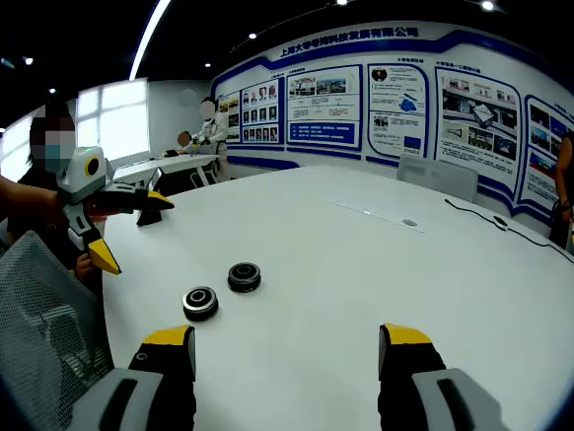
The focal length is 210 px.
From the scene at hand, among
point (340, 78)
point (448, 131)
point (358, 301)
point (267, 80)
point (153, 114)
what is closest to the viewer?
point (358, 301)

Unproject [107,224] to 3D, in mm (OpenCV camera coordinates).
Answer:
(-525, 14, 445)

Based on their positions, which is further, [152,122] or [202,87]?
[202,87]

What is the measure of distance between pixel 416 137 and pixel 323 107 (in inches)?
47.11

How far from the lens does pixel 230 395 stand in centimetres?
12.0

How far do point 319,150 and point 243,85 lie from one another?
6.616 feet

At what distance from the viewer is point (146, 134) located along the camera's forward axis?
3208mm

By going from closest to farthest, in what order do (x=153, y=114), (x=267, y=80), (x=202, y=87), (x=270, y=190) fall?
(x=270, y=190) → (x=267, y=80) → (x=153, y=114) → (x=202, y=87)

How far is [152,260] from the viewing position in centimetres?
30.1

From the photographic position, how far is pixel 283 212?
511mm

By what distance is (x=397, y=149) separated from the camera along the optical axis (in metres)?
1.909

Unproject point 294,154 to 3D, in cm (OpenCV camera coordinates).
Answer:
(10.6, -88.7, 293.7)

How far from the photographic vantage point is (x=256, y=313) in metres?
0.215

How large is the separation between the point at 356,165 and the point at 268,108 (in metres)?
1.675

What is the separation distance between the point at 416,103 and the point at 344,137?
0.978 meters

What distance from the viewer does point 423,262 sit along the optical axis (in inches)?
11.79

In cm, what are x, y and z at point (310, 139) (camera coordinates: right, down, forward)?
(30.9, -102.5, 267.1)

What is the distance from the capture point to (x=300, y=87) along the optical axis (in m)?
2.473

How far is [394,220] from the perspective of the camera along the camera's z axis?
473mm

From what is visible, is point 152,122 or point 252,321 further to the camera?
point 152,122

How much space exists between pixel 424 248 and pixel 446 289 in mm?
128

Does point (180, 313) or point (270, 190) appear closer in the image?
point (180, 313)

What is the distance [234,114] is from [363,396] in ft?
13.714
